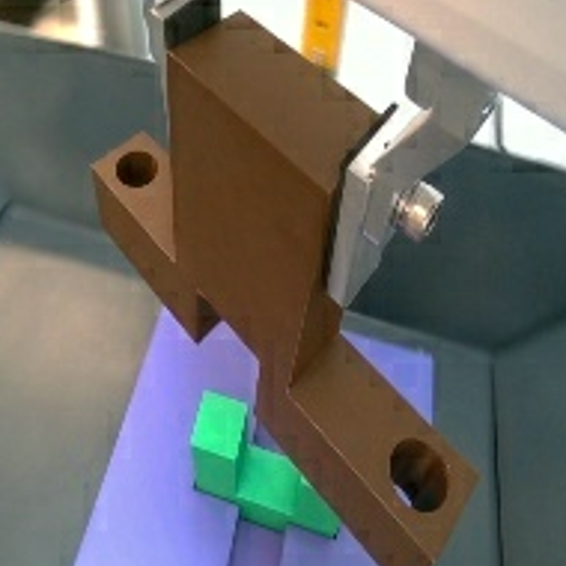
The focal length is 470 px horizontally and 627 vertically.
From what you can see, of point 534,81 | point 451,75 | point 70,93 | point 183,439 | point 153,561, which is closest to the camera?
point 534,81

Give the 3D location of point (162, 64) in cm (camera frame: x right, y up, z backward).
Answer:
(-3.6, 4.9, -13.5)

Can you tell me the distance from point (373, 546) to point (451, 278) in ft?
1.016

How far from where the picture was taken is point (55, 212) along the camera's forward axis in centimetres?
50.2

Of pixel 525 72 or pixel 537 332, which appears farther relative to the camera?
pixel 537 332

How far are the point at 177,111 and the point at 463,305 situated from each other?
14.72 inches

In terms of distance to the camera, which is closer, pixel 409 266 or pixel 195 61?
pixel 195 61

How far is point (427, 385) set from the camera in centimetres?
38.4

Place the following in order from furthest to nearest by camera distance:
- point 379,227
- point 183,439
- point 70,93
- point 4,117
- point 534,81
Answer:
point 4,117, point 70,93, point 183,439, point 379,227, point 534,81

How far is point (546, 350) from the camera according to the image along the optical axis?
0.431 metres

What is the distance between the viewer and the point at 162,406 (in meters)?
0.352

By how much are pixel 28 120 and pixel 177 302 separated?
1.184ft

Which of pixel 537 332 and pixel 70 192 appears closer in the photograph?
pixel 537 332

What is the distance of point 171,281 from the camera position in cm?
19.2

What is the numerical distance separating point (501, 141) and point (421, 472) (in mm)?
291

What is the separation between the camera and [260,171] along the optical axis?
125 millimetres

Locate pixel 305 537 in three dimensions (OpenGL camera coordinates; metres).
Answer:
(0.015, -0.131, -0.317)

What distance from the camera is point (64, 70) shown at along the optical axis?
0.419 metres

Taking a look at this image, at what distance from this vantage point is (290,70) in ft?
0.438

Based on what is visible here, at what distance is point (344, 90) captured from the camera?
0.430 ft

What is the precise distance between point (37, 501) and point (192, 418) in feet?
0.464

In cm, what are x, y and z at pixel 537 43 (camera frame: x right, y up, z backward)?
(3.4, 2.4, -6.5)

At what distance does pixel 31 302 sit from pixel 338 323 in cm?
38.8
